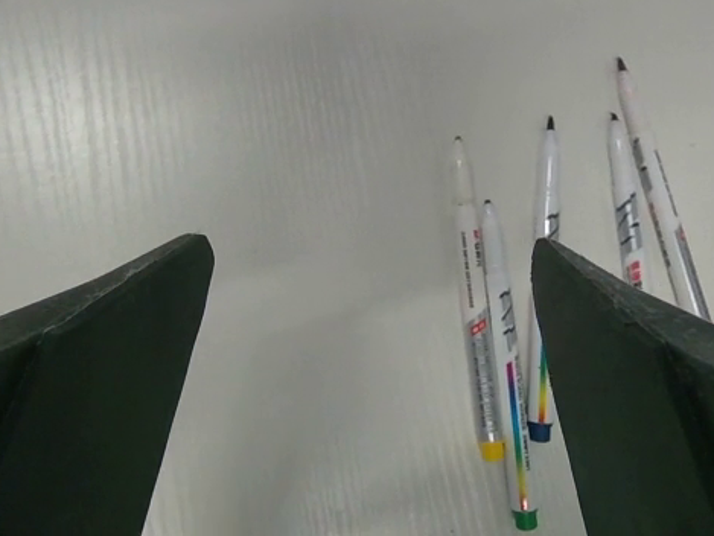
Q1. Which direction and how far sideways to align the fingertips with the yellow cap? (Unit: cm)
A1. Right: 4 cm

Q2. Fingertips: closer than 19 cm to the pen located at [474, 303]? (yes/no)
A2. Yes

